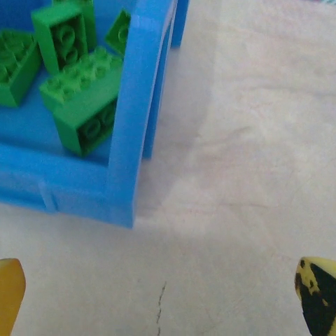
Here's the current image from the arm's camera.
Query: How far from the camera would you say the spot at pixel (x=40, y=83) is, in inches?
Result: Somewhere near 8.5 in.
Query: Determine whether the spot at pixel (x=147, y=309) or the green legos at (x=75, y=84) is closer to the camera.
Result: The closer one is the spot at pixel (x=147, y=309).
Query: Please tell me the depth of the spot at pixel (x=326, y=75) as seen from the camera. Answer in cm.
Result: 27.5 cm from the camera.
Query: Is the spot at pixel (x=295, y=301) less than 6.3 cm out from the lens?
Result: no
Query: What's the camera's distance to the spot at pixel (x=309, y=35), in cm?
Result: I'd estimate 31.5 cm.
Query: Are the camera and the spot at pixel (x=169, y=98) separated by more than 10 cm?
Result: yes
